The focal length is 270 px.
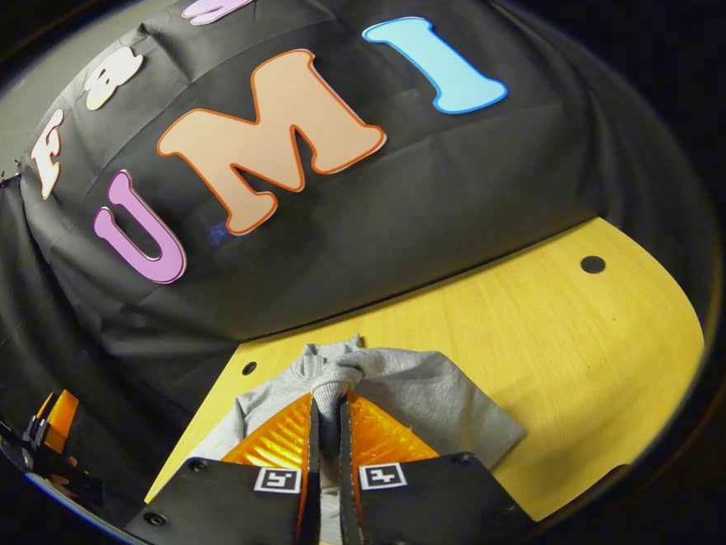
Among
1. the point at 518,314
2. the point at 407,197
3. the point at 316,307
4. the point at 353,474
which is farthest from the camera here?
the point at 316,307

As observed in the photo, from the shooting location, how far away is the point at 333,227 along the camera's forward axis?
50.3 centimetres

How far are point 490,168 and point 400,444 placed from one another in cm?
49.2

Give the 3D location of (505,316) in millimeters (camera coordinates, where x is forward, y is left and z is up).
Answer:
(397, -244, -80)

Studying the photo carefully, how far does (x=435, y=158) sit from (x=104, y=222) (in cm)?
79.8

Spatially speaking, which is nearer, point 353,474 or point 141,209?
point 353,474

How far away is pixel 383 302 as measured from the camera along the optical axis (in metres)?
0.615

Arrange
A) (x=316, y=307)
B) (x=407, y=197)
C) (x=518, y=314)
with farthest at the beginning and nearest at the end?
1. (x=316, y=307)
2. (x=407, y=197)
3. (x=518, y=314)

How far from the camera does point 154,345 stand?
63.7 cm

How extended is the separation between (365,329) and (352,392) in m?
0.440

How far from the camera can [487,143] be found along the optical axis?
38.8 cm

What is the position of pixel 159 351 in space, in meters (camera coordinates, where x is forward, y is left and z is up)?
(0.647, 0.661, -0.295)

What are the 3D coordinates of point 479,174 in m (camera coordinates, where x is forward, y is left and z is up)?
(0.421, -0.219, 0.200)

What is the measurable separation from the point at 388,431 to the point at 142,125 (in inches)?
27.79

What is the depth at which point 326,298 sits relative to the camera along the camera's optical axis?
595 millimetres

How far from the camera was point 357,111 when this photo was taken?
0.385 metres

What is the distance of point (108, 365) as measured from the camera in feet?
1.815

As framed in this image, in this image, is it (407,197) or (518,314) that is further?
(407,197)

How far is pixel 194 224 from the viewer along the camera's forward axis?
1.573 feet

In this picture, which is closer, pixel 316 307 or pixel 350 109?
pixel 350 109

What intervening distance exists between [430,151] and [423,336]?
37.3cm

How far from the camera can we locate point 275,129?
1.294 feet

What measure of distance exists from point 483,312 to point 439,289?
5.34 inches
